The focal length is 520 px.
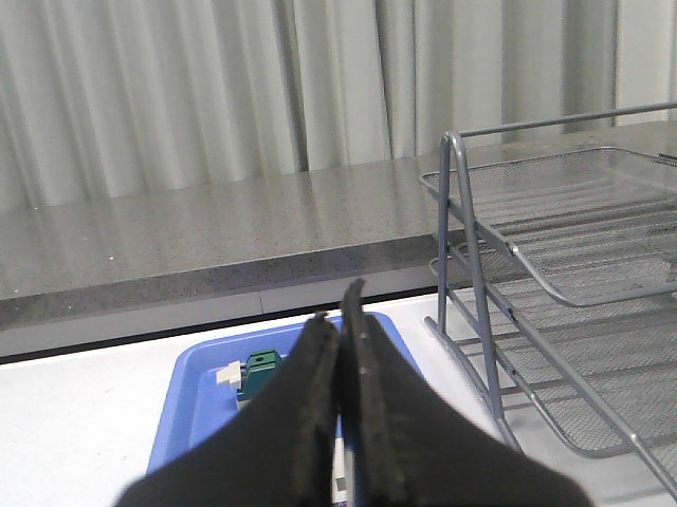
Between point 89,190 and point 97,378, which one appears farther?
point 89,190

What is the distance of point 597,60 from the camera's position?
1.358 meters

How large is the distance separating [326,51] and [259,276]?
2.276 feet

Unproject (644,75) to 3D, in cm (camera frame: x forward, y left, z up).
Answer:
(138.4, -80.8, 41.0)

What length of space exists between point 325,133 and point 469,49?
1.355 ft

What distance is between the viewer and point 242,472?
64 millimetres

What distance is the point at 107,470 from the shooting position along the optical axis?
1.621 ft

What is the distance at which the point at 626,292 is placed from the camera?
0.370 metres

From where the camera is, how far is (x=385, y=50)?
1234 mm

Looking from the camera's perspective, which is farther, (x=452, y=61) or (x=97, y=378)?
(x=452, y=61)

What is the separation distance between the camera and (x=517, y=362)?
564mm

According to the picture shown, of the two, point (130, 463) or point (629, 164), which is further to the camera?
point (629, 164)

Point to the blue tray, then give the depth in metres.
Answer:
(191, 392), 0.581 metres

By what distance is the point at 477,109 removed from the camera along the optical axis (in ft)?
4.345

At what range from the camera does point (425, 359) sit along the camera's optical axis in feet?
2.011

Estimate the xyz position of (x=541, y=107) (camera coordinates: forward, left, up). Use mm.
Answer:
(1371, -529, 323)

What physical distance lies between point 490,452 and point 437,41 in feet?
4.290

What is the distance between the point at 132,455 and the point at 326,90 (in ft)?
3.074
